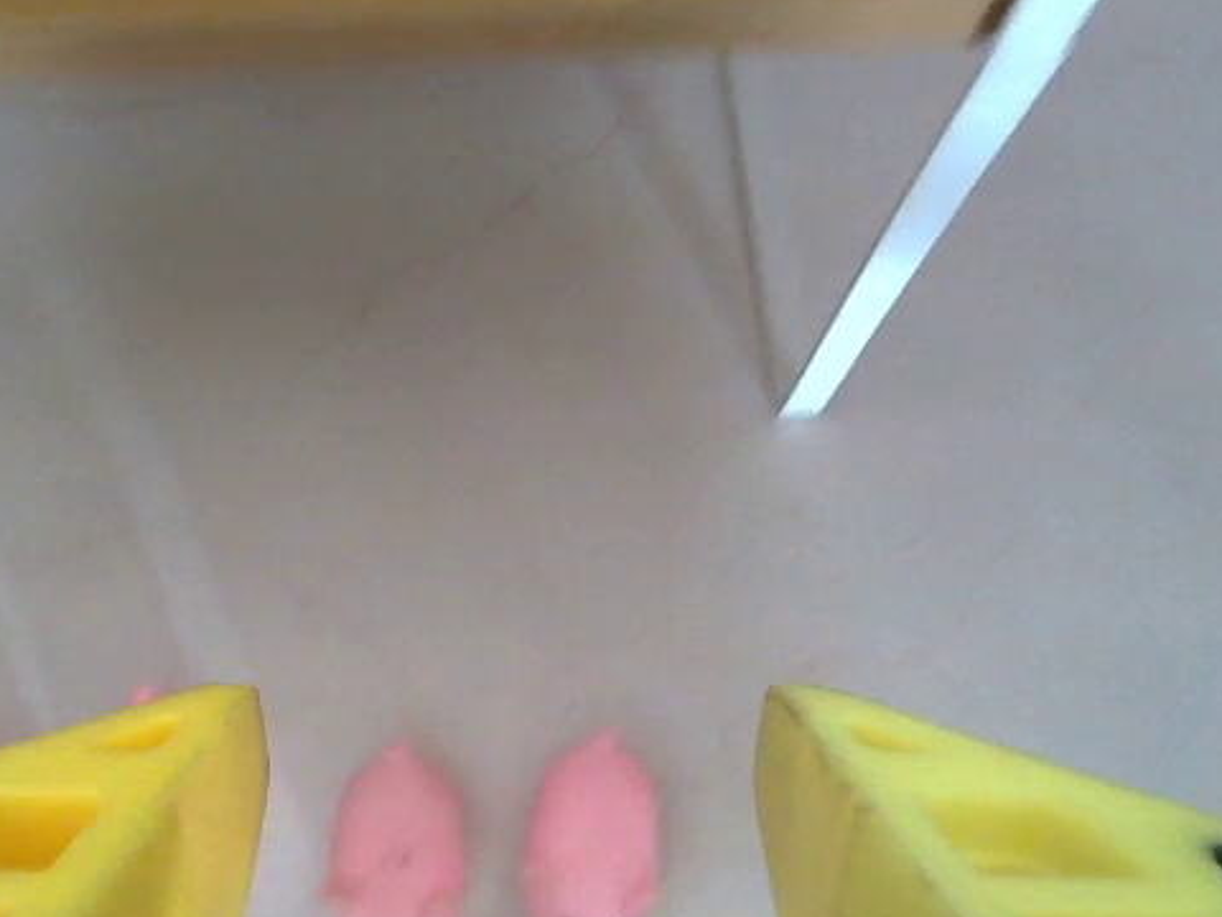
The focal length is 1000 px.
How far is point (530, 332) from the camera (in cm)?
30.6
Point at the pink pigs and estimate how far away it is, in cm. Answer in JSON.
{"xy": [395, 852], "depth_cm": 22.4}
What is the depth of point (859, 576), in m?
0.272
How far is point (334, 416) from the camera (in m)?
0.296
